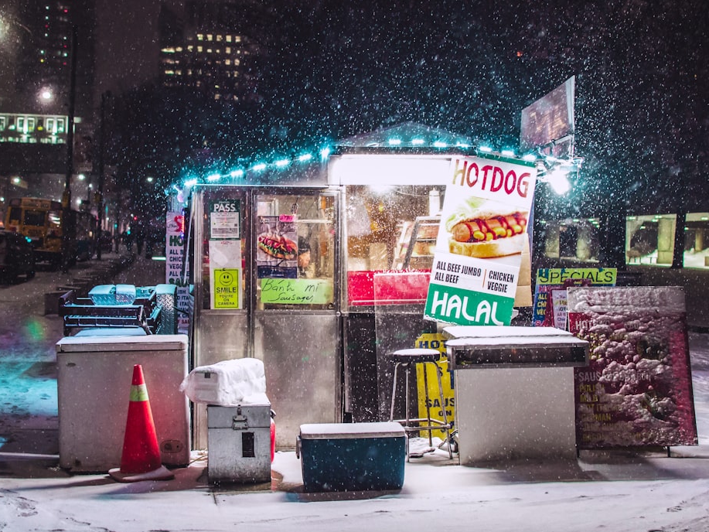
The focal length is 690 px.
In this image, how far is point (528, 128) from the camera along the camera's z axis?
28.7ft

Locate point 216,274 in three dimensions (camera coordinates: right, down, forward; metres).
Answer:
(-1.34, 0.08, 6.71)

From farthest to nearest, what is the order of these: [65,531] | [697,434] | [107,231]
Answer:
1. [107,231]
2. [697,434]
3. [65,531]

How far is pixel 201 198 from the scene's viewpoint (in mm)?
6661

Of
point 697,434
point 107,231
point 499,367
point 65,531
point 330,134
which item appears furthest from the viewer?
point 107,231

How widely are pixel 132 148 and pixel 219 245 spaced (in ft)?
156

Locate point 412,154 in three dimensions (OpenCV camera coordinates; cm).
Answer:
(59, -113, 702)

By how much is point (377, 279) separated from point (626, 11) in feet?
55.9

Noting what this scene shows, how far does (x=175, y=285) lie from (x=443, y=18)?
14501 millimetres

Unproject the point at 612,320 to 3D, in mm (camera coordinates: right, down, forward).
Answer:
(2424, 511, 6509)

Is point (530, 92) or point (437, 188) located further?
point (530, 92)

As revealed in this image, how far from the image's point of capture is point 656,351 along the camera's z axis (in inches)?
255

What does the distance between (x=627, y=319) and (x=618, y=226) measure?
1901 cm

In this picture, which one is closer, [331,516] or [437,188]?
[331,516]

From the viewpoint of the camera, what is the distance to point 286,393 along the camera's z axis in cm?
670

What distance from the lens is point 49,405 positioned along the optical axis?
27.0ft

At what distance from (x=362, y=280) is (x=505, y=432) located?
2.05 metres

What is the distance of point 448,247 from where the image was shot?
6.88 metres

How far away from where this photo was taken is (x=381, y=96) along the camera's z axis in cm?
2368

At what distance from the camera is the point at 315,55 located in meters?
24.4

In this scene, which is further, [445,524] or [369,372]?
[369,372]

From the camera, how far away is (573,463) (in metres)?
6.06

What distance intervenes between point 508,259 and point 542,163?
1.41 m
